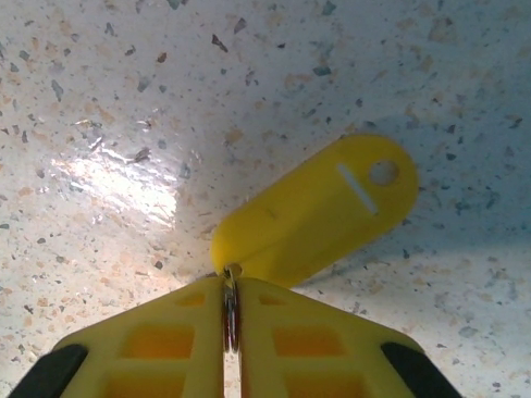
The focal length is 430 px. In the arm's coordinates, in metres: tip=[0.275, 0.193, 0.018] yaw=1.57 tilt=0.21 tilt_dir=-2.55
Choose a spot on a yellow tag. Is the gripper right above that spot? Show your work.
Yellow tag: pixel (320, 208)
Going straight down, the gripper lands at: (234, 281)
Gap right in the picture ≈ 0.019 m
Gap up in the picture ≈ 0.019 m
Picture right, in the arm's axes = (cos(yaw), sin(yaw)) = (cos(1.57), sin(1.57)) = (0.001, 1.000)
Picture up, in the arm's axes = (-sin(yaw), cos(yaw)) = (-1.000, 0.001)
Move = gap right × picture right + gap up × picture up = 0.019 × (0.001, 1.000) + 0.019 × (-1.000, 0.001) = (-0.019, 0.019) m
New position = tip + move = (0.275, 0.193) + (-0.019, 0.019) = (0.256, 0.212) m
Distance to move = √((-0.019)² + 0.019²) = 0.027 m
Lined up (within 0.02 m)? 0.027 ≥ 0.02, so no
